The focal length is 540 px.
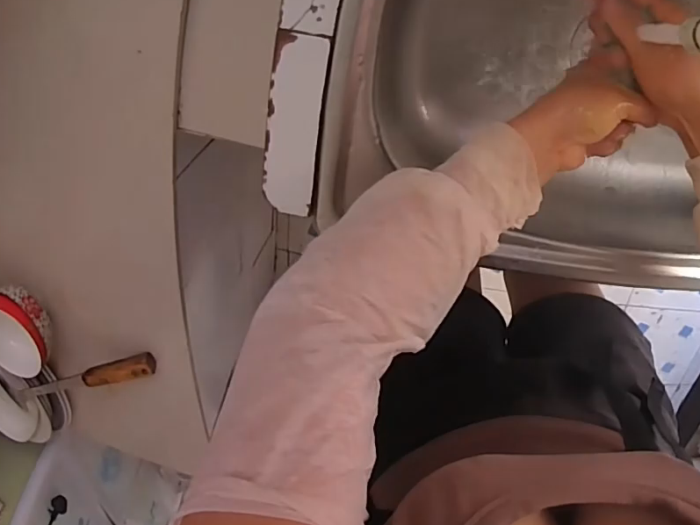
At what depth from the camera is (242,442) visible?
26.3 cm

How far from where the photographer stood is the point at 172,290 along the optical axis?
60.8 cm

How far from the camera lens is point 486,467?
1.004ft

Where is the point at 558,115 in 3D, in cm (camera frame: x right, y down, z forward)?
(14.3, -10.2, 34.4)

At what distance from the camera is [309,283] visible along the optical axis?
0.355m

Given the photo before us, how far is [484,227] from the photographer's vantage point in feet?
1.177

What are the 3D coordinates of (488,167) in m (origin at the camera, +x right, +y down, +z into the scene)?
(0.092, -0.063, 0.347)

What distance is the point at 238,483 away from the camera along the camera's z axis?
241mm

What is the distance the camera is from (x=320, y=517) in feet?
0.784

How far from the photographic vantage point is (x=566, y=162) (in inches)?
14.06

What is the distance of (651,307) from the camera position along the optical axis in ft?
4.403

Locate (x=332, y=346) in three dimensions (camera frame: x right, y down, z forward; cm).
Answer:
(-1.2, 4.9, 31.8)
